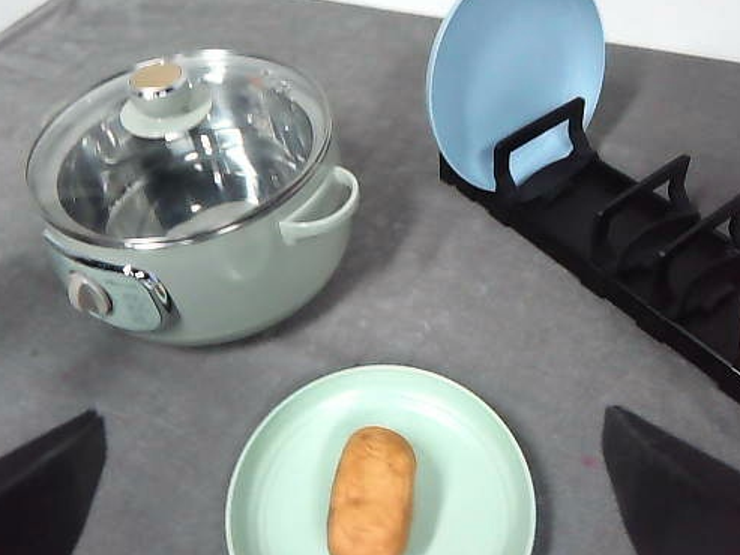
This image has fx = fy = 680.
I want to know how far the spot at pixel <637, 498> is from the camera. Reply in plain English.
Approximately 10.6 centimeters.
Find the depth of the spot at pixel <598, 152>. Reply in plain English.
Estimated at 68.4 centimeters.
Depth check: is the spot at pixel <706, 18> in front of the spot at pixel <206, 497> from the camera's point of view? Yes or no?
No.
